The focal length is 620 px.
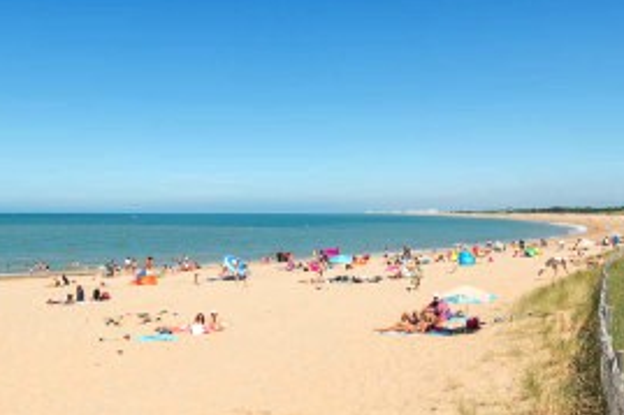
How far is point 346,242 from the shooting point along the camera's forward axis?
3147 inches

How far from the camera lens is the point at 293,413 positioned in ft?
31.8

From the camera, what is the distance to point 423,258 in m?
45.2

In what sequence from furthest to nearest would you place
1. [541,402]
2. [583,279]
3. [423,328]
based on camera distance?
[583,279] → [423,328] → [541,402]

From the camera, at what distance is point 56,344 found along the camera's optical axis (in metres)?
16.0

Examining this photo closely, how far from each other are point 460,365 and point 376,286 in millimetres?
16762

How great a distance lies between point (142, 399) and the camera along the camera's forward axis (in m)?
10.7

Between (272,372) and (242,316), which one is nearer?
(272,372)

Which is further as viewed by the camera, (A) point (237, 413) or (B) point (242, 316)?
(B) point (242, 316)

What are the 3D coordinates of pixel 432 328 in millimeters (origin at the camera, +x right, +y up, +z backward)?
(3096, -3267, -16563)

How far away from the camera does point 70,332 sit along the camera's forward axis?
17769mm

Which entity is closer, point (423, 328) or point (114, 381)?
point (114, 381)

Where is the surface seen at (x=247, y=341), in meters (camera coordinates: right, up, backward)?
(-1.80, -3.69, -16.31)

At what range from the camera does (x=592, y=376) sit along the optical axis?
9.06m

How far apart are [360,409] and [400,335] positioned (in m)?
6.80

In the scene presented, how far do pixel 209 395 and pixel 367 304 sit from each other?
12725mm

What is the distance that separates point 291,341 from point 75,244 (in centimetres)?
5870

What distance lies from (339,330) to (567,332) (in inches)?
248

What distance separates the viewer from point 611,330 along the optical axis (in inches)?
383

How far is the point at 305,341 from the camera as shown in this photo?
16054 millimetres

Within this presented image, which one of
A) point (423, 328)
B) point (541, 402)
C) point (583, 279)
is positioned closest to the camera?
point (541, 402)

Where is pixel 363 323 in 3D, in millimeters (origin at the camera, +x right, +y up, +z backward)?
(1465, -3614, -18854)

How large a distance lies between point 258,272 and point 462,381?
90.4 ft
